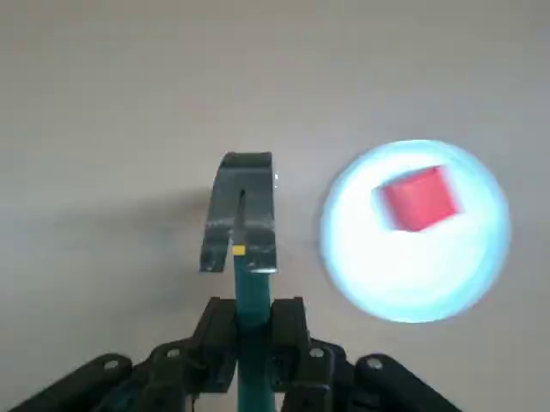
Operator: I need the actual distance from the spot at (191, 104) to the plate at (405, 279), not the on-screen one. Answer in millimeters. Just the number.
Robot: 281
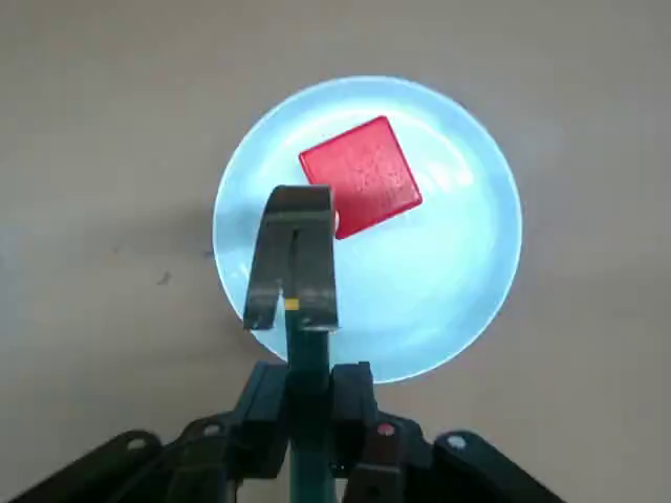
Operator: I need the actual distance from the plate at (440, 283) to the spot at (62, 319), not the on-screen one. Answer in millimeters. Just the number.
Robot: 256
